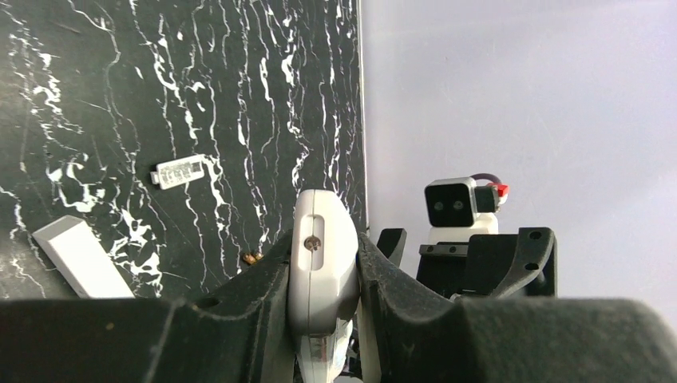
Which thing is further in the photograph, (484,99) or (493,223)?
(484,99)

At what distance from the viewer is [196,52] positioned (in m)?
0.344

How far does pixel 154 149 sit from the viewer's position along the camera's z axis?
1.030 feet

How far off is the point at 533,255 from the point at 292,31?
411 mm

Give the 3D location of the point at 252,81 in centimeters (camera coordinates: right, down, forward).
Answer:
(-9.6, -13.7, 41.7)

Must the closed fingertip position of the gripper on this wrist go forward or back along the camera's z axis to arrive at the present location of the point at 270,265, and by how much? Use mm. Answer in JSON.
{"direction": "back", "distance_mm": 48}

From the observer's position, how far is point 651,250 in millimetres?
583

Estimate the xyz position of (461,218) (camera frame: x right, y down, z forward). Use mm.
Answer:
(116, 21, 308)

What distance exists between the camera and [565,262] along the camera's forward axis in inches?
25.86

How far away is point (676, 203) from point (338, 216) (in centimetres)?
70.0

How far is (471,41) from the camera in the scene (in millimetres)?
629

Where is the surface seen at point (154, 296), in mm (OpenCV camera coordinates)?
(-170, 97, 328)

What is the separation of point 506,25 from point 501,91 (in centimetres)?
11.1

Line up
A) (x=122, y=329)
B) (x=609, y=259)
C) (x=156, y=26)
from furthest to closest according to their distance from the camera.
(x=609, y=259) > (x=156, y=26) > (x=122, y=329)

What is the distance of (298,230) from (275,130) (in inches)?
14.90

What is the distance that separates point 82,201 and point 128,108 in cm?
8.5

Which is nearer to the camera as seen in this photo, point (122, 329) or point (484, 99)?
point (122, 329)

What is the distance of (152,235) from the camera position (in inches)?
12.58

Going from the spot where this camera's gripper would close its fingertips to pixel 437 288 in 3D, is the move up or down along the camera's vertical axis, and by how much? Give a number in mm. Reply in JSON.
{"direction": "down", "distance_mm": 61}

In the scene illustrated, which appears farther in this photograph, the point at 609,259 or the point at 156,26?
the point at 609,259

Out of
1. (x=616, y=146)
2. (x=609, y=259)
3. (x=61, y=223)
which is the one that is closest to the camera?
(x=61, y=223)

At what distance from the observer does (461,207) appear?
1.001 feet

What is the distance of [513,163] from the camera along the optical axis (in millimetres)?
651

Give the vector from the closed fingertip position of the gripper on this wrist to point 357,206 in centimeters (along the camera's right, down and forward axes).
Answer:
(5.4, 0.6, 57.2)

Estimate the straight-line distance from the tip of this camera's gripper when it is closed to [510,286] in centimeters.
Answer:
12.7

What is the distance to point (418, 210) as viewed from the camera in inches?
30.64

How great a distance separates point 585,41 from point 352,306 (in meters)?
0.661
